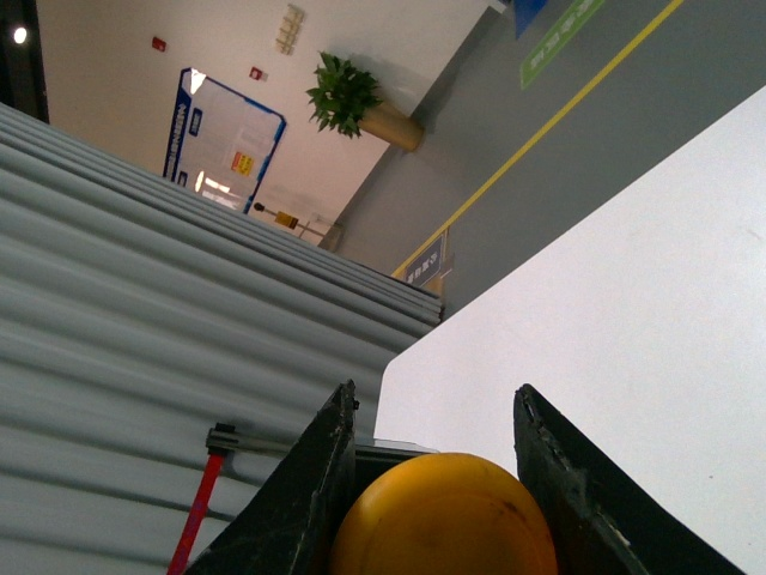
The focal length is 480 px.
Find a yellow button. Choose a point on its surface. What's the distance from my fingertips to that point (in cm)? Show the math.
Where the fingertips would meet: pixel (421, 400), depth ≈ 10.0 cm
Yellow button: pixel (445, 518), depth ≈ 7.1 cm
Forward = object depth − fingertip depth = 7.1 − 10.0 = -2.9 cm
Right of the fingertips ≈ 0.1 cm
Down from the fingertips ≈ 1.1 cm
Total distance = √(forward² + right² + down²) = √((-2.9)² + 0.1² + 1.1²) = 3.1 cm
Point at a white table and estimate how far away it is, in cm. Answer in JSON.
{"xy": [621, 313], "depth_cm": 42.8}
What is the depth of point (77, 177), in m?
1.75
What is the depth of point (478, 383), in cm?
59.5
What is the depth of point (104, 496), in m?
1.44
